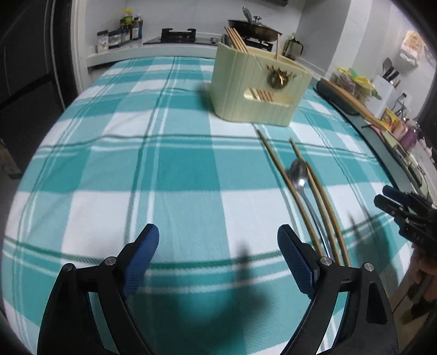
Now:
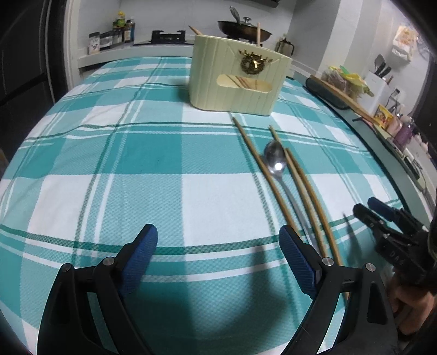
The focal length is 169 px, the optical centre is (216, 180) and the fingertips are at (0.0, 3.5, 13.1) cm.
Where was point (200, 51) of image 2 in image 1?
[228, 64]
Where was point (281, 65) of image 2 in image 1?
[303, 79]
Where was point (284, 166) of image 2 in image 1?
[305, 181]
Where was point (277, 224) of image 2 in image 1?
[301, 234]
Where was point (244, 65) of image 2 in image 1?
[270, 80]
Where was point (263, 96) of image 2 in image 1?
[284, 108]
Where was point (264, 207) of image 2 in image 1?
[291, 220]
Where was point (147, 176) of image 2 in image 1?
[188, 194]
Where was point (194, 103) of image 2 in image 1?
[220, 113]
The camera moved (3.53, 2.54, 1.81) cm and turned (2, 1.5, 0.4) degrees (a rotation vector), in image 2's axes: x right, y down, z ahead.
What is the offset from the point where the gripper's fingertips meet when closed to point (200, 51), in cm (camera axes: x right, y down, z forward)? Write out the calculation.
Match in image 1: (228, 64)
Lens distortion: too large to triangulate
Depth by eye ~ 19.6 cm
Right of the camera ~ -2.4 cm
Down from the camera ~ -19.2 cm
From the fingertips = (right, down, depth) - fingertips = (-2.4, -19.2, 19.6) - (0.0, 3.5, 13.1) = (-2.4, -22.7, 6.5) cm
Between the fingers? no
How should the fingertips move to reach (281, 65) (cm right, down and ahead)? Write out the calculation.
Match in image 1: (303, 79)
Lens distortion: too large to triangulate
Depth by eye ~ 21.4 cm
Right of the camera ~ 10.6 cm
Down from the camera ~ -18.9 cm
From the fingertips = (right, down, depth) - fingertips = (10.6, -18.9, 21.4) - (0.0, 3.5, 13.1) = (10.6, -22.4, 8.3) cm
Between the fingers? no
